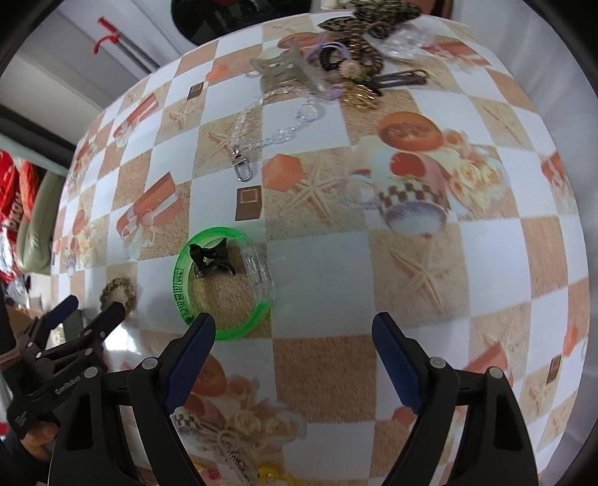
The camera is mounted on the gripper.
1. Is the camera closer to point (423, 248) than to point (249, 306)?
yes
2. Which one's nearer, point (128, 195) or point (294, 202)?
point (294, 202)
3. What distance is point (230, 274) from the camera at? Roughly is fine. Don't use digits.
sixteen centimetres
